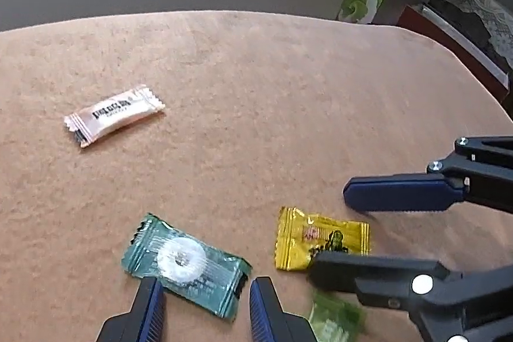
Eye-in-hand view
(1) Pulling the pink snack bar to centre it in the picture: is the trailing edge its left or right side?
Solution: Left.
(2) Moving the pink snack bar away from the photo's centre by pulling: which side is the puller on, right or left?
Solution: Left.
